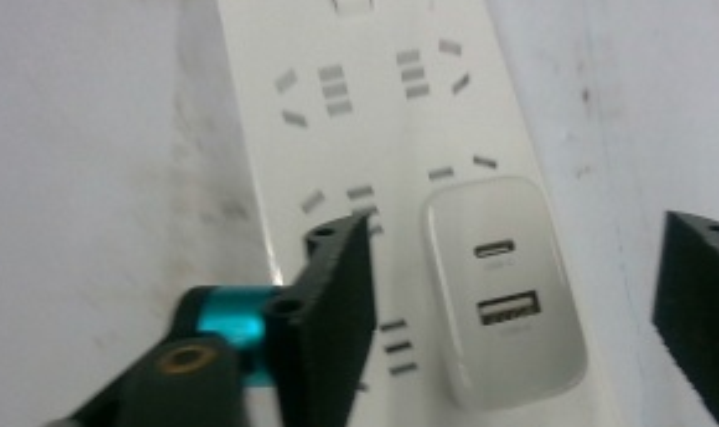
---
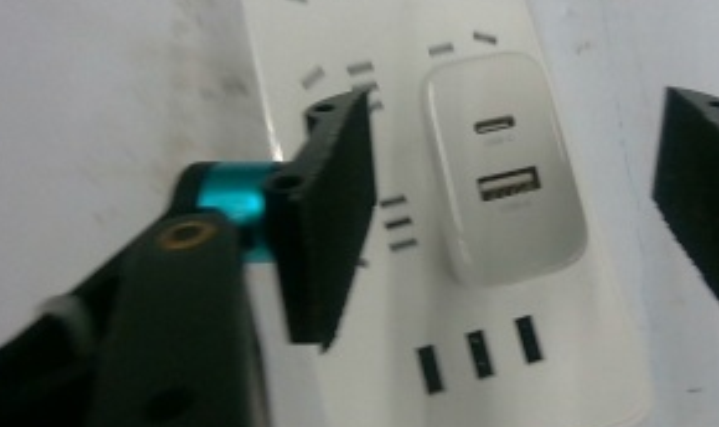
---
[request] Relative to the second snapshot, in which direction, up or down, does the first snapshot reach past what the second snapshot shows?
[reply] up
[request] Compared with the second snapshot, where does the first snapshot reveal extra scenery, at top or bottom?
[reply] top
